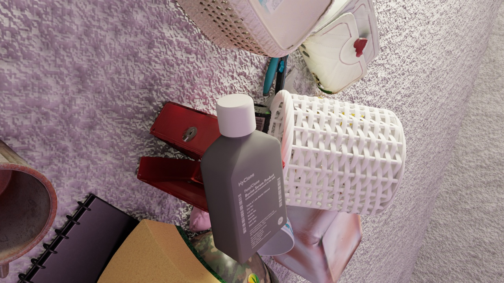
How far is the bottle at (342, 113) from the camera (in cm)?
75.3
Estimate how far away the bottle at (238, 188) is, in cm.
38.2
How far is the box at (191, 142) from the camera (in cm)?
49.1
